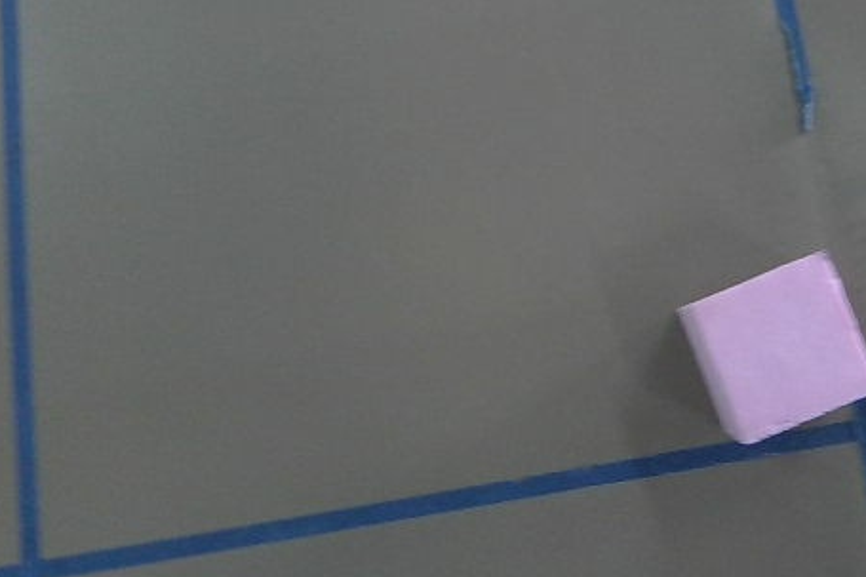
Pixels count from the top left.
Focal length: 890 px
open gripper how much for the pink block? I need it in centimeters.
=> 6.4 cm.
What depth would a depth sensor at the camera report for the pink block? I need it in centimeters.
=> 34.8 cm.
